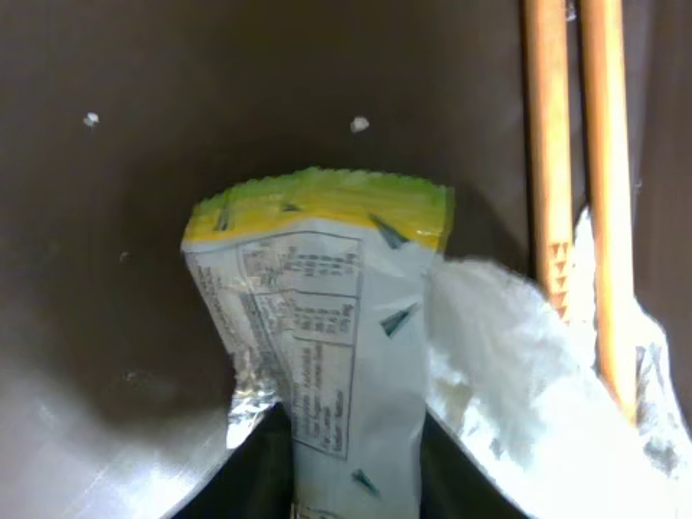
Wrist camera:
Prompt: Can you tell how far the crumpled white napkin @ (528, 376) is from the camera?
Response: ~9.5 centimetres

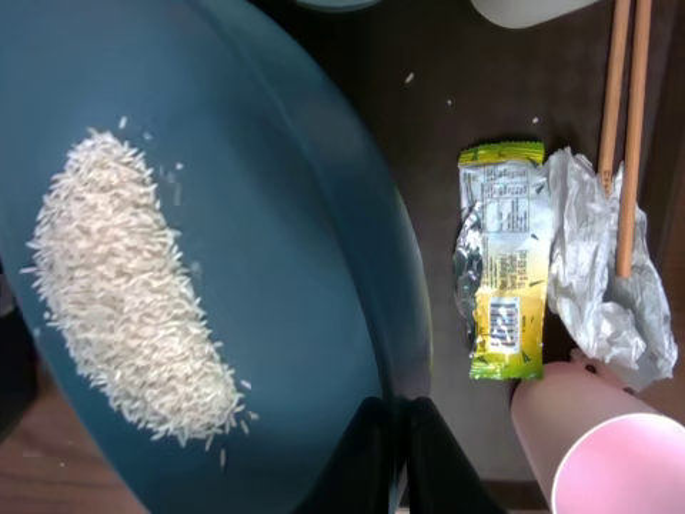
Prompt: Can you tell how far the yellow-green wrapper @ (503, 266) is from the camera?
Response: ~24.9 centimetres

